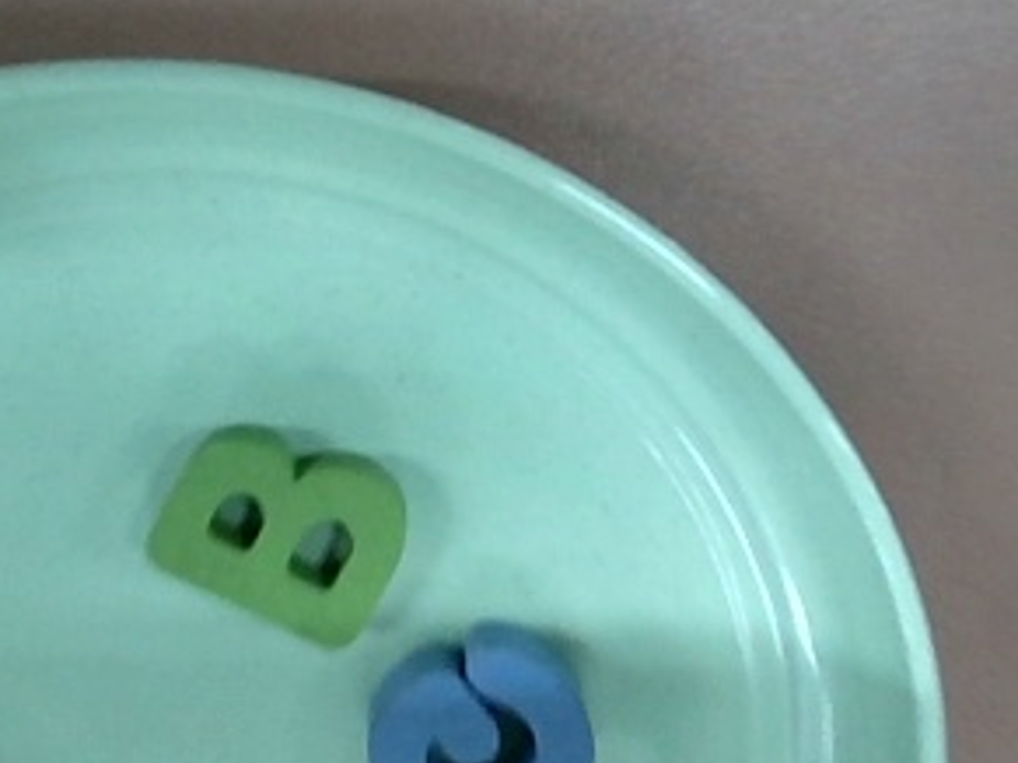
[request] If something struck the small green letter at column 288, row 537 on its left as seen in the photo, would the small green letter at column 288, row 537 move toward the middle or the edge of the frame? Answer in JSON.
[reply] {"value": "the middle"}
[request] A crop window starts centred on the image; to move it farther from the small green letter at column 288, row 537, should it slide left or right? Answer in JSON.
[reply] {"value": "right"}
